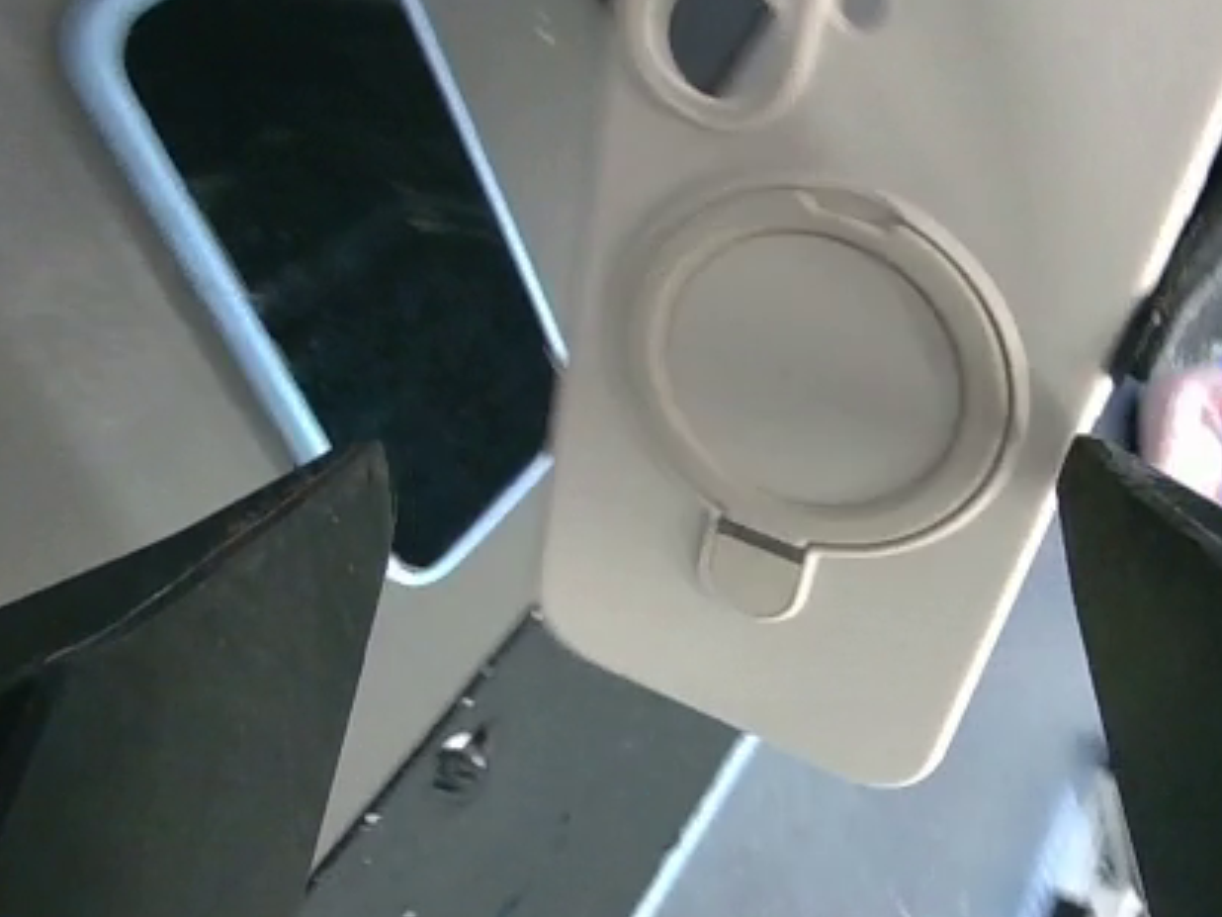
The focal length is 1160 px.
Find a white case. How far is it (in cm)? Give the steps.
Location: (870, 262)
Opposite edges: (596, 201), (1115, 340)
Apparent span = √((1115 − 596)² + (340 − 201)²) = 537 px
Physical span ≈ 7.1 cm
Depth = focal length × physical span / apparent span = 1160 × 7.1 / 537 = 15.3 cm
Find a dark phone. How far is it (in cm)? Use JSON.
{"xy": [286, 81], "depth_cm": 23.9}
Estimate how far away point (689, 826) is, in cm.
39.4
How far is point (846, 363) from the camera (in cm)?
15.8
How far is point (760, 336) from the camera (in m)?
0.161
